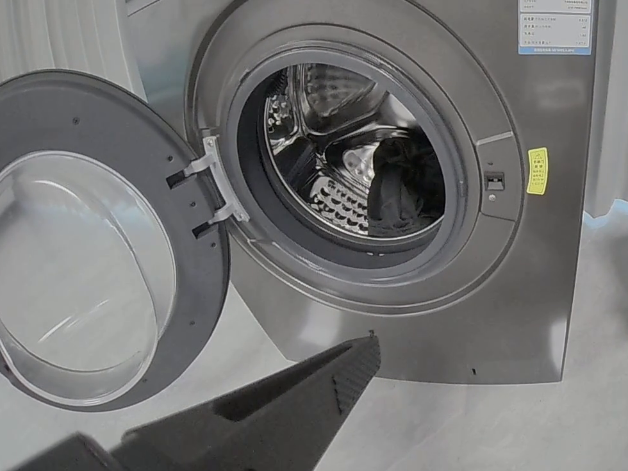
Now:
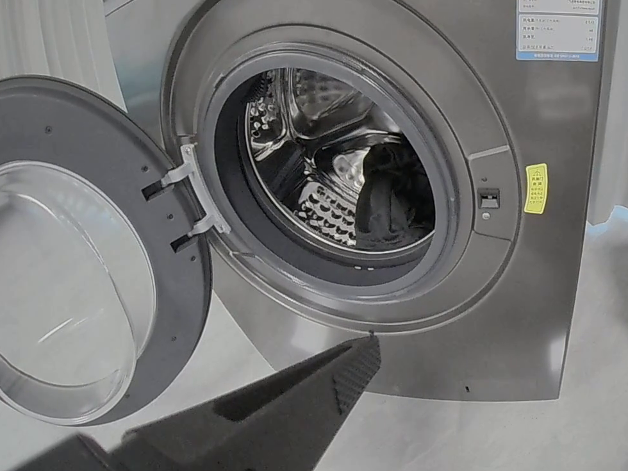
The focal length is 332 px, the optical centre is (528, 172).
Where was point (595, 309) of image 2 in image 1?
[596, 298]
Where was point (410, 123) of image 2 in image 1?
[423, 111]
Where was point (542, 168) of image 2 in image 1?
[543, 151]
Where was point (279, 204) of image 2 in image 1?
[295, 195]
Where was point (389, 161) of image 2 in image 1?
[398, 154]
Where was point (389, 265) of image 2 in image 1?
[399, 250]
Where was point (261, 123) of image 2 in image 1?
[275, 120]
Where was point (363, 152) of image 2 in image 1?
[372, 147]
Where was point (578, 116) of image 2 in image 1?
[574, 106]
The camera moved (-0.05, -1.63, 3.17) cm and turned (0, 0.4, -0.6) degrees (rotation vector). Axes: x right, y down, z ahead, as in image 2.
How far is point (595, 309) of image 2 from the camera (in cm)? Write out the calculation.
In image 1: (596, 298)
Lens distortion: too large to triangulate
Depth by eye ≈ 75.3 cm
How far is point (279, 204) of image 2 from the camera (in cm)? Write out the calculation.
In image 1: (295, 195)
Lens distortion: too large to triangulate
Depth by eye ≈ 42.1 cm
